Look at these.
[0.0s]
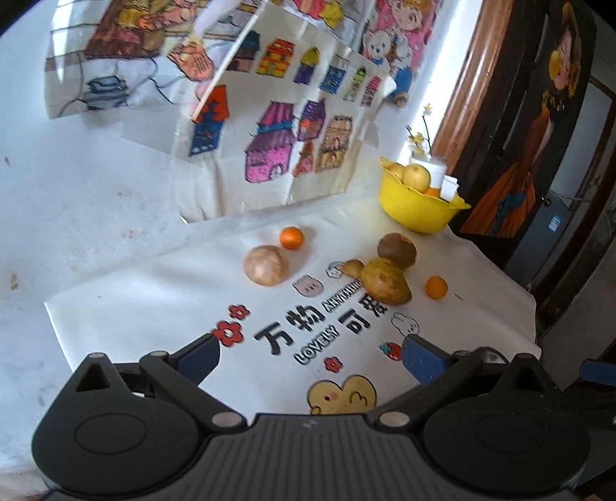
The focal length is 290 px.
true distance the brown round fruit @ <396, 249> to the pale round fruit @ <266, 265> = 8.3 in
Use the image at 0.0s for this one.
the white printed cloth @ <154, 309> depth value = 9.8 in
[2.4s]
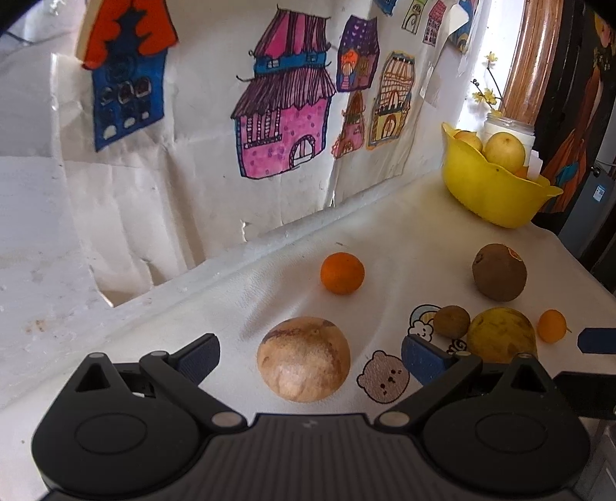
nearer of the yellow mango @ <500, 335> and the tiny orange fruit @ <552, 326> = the yellow mango
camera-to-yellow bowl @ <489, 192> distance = 12.7 in
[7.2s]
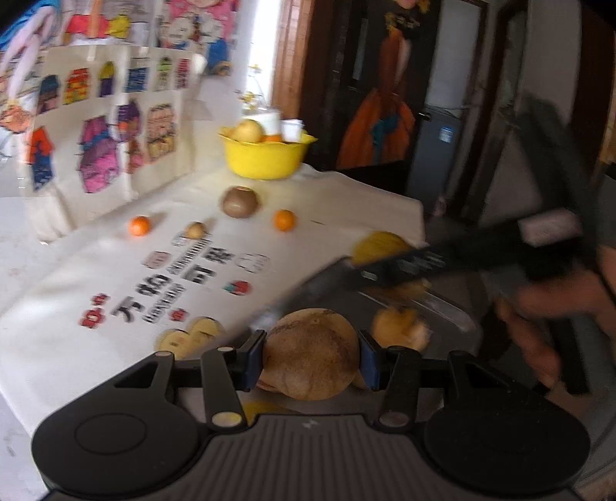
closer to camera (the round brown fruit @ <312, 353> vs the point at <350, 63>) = the round brown fruit @ <312, 353>
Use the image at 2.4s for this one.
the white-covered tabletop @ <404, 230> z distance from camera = 12.1 in
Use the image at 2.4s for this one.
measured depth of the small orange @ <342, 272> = 8.3 in
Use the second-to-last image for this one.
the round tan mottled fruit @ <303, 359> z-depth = 5.3 in
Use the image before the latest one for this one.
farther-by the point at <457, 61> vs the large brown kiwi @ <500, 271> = 3.0 in
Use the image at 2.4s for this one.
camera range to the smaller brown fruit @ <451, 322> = 7.7 in
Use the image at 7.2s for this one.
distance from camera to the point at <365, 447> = 1.9 in
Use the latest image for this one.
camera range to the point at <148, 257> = 13.6 in
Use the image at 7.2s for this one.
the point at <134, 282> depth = 11.9 in
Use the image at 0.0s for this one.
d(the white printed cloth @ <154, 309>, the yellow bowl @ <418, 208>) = 18.8 in
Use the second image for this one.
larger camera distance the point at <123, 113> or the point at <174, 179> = the point at <174, 179>
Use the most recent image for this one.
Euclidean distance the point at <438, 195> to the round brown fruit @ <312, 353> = 84.0 in
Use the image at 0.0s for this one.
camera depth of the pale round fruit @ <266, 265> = 12.1 in
